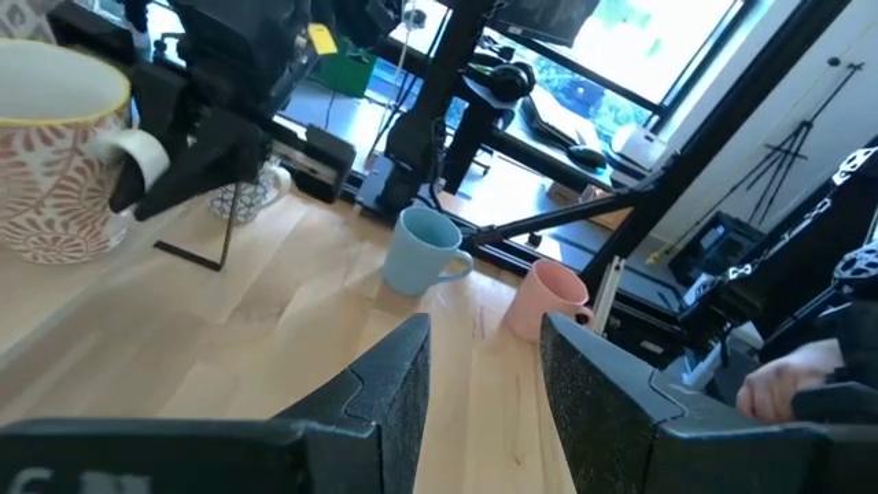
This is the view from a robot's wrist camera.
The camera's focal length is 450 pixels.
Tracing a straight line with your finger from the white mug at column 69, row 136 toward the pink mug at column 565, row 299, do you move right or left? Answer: Right
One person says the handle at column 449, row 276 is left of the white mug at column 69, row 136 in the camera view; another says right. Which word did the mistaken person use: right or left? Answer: Left
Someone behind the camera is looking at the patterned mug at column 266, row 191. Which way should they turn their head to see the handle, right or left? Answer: Right
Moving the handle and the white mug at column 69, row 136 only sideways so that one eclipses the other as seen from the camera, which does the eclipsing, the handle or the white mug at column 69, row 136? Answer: The white mug
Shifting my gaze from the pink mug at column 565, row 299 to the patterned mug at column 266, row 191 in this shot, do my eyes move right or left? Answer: Left
